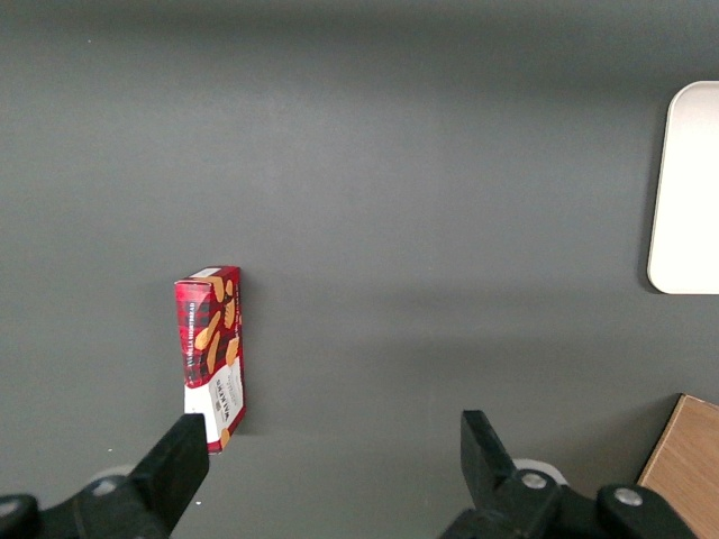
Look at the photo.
- Out of the surface at (255,456) and the surface at (179,493), which one is the farther away? Tell me briefly.
- It would be the surface at (255,456).
- how far past the surface at (467,444) is the surface at (273,295), depth-wise
I need it in inches. No need to be exact. Tell me briefly.
- My estimate is 17 inches.
- What is the depth value of the surface at (284,230), in inches? No need to be exact. Tell me briefly.
- Estimated at 21 inches.
- Is distance camera to the surface at (261,376) smaller than 10 inches?
- Nope
- Distance, the surface at (255,456) to the surface at (179,493), in inches? No need to be exact. Tell me briefly.
- Best guess: 20 inches.
